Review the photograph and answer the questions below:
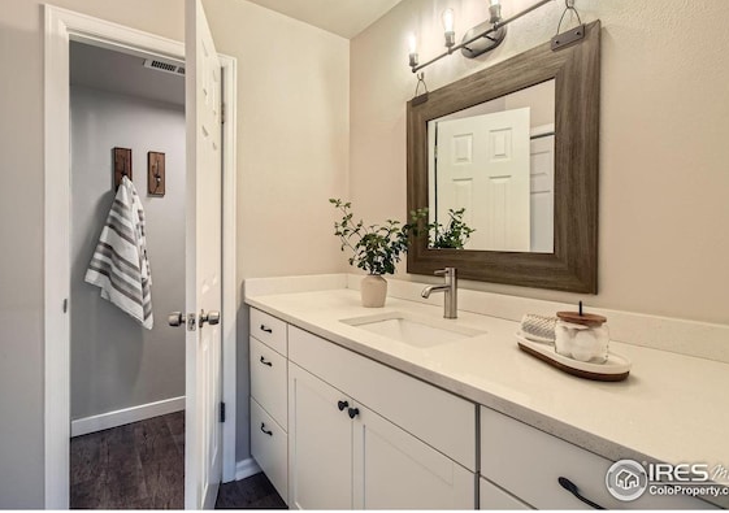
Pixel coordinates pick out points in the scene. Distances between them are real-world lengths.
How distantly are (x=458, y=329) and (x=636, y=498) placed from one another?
28.1 inches

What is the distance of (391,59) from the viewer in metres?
1.79

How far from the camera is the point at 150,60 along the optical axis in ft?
5.20

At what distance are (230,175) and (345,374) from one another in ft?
3.62

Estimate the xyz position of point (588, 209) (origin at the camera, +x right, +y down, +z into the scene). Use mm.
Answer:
(682, -145, 1116)

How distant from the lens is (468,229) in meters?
1.47

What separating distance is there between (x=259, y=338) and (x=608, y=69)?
1.63 m

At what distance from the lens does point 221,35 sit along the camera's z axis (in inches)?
64.4

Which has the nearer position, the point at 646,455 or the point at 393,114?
the point at 646,455

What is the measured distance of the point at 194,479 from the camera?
1.11 meters

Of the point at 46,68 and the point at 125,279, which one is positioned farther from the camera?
the point at 125,279

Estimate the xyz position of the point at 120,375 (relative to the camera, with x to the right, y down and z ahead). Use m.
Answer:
(-1.55, 0.75, 2.20)

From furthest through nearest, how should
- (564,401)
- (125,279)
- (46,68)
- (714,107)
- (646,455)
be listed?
(125,279) > (46,68) > (714,107) > (564,401) > (646,455)

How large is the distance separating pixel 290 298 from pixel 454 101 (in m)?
1.15

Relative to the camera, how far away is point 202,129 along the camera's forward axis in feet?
3.75

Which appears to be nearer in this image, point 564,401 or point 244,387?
point 564,401

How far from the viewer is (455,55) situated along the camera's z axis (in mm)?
1492

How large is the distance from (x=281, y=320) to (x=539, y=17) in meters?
1.44

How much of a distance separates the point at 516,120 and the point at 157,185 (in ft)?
7.05

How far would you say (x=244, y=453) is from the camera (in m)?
1.74

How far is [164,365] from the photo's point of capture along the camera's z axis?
2.36 metres

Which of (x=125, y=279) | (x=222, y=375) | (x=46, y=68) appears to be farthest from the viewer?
(x=125, y=279)

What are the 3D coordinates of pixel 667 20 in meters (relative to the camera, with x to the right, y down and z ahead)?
(0.80, -0.63, 0.96)
